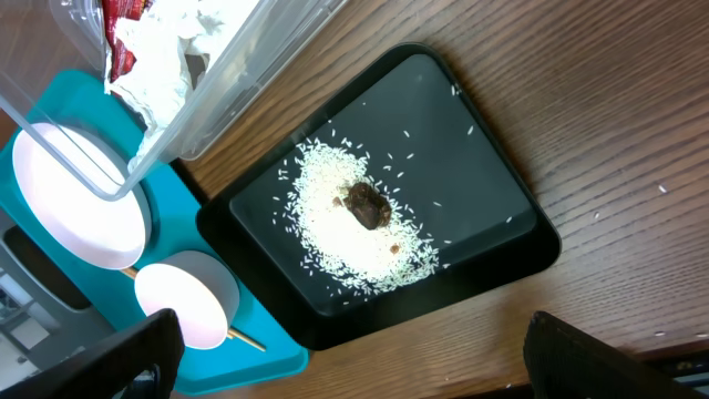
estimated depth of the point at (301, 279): 38.5 centimetres.
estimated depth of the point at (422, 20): 24.5 centimetres.
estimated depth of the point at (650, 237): 26.1 centimetres.
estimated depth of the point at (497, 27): 23.4 centimetres.
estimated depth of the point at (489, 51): 24.1 centimetres.
